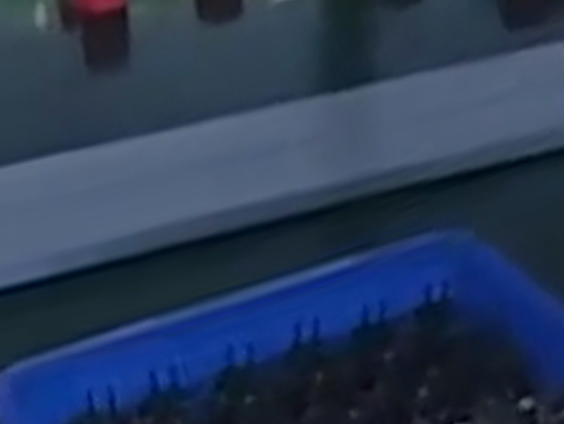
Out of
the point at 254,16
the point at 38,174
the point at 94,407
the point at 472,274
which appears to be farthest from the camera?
the point at 38,174

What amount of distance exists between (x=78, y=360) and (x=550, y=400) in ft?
0.58

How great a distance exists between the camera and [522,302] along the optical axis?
2.124ft

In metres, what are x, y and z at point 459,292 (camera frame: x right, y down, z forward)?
(0.071, 0.032, 0.654)

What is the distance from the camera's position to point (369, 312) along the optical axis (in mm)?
642

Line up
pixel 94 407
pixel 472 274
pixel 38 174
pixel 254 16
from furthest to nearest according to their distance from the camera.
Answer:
pixel 38 174, pixel 254 16, pixel 472 274, pixel 94 407

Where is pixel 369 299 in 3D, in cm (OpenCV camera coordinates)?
(3.5, 3.5, 64.9)

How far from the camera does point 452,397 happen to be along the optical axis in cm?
61.1

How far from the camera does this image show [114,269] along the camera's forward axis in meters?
1.42

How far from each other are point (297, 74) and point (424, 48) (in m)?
0.10

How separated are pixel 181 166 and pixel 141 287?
4.99 inches

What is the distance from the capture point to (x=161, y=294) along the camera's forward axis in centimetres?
140.9

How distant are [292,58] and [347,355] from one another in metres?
0.62

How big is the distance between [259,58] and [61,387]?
0.65 m

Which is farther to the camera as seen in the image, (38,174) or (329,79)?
(38,174)

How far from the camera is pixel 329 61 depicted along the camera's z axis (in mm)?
1233

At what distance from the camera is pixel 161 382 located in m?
0.61

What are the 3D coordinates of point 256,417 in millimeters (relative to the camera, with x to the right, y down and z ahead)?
(-9, 76, 601)

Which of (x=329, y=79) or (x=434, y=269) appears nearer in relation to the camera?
(x=434, y=269)

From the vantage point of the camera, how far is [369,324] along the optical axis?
0.64 m

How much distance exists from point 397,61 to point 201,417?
661 millimetres

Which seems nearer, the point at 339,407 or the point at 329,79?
the point at 339,407

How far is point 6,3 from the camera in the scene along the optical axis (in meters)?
1.07
